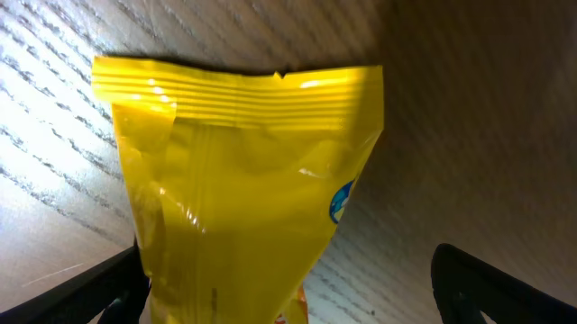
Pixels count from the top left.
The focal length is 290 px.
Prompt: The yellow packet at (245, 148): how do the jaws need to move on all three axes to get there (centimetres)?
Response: 1.0 centimetres left, 4.4 centimetres up, 0.4 centimetres back

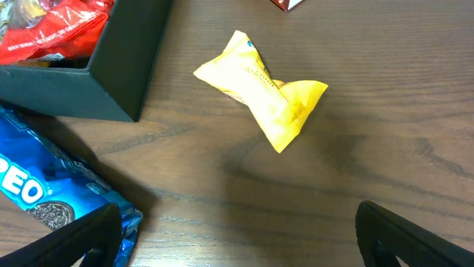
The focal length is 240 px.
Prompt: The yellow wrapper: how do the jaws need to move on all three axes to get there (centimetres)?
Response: 3.4 centimetres right, 1.5 centimetres up, 10.7 centimetres forward

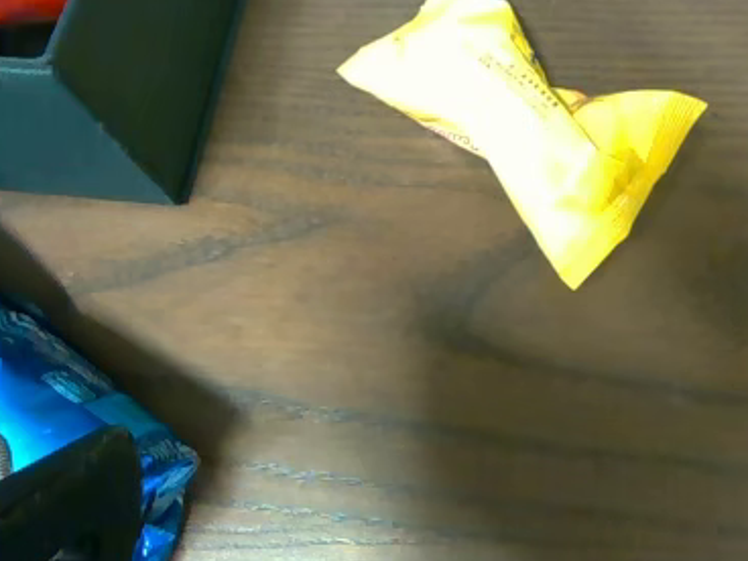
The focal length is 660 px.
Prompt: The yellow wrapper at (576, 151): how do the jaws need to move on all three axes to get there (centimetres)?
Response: 3.4 centimetres right, 1.5 centimetres up, 10.7 centimetres forward

